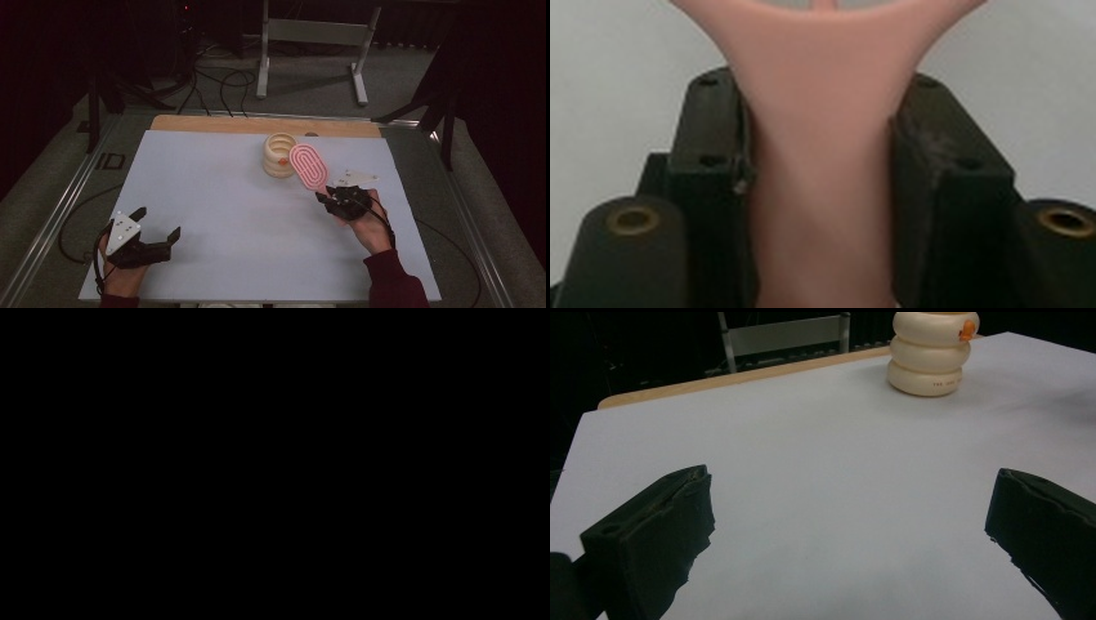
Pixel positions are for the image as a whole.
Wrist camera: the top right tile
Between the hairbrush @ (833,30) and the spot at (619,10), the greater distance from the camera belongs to the spot at (619,10).
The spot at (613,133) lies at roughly twenty centimetres from the camera.
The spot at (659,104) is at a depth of twenty-one centimetres.
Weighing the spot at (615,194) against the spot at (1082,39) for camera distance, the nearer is the spot at (615,194).
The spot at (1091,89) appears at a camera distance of twenty-four centimetres.
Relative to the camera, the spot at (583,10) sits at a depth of twenty-two centimetres.
